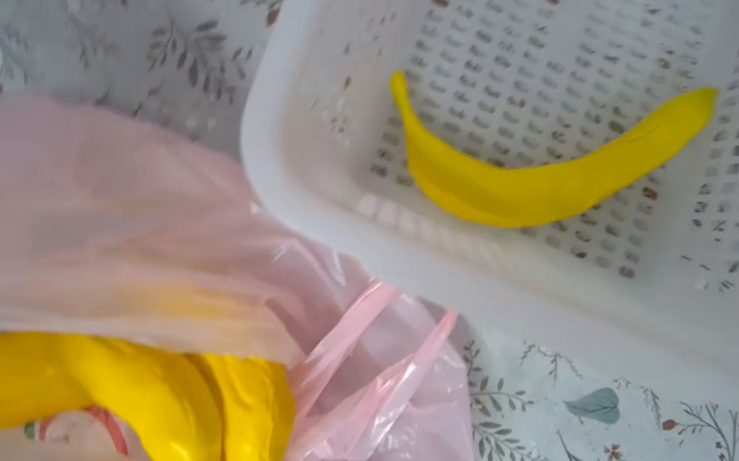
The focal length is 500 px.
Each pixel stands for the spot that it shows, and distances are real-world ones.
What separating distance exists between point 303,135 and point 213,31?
127 mm

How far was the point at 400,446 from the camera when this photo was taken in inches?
10.64

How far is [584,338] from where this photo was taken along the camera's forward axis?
19.2 cm

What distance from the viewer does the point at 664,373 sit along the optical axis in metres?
0.19

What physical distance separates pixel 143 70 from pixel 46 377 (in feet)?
0.54

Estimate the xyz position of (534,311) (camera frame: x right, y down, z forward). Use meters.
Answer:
(0.066, 0.030, 0.193)

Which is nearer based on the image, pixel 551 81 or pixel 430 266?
pixel 430 266

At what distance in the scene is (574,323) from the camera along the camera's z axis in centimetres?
19.2

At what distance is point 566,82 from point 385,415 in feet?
0.70

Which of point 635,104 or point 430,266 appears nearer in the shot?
point 430,266

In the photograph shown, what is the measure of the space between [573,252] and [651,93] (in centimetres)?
11.0

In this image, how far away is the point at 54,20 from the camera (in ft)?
0.98

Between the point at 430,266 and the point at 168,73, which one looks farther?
the point at 168,73

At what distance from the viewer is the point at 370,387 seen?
26.1cm

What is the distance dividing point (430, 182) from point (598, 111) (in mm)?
119

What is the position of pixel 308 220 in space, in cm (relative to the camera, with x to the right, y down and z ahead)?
(-2.3, -0.4, 19.3)

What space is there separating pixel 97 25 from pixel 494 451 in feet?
1.09

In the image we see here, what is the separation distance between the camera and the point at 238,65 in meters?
0.30

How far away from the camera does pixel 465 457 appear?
27.2cm

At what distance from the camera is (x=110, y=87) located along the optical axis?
0.979ft

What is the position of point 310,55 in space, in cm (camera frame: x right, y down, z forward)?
(-2.4, -6.9, 20.8)
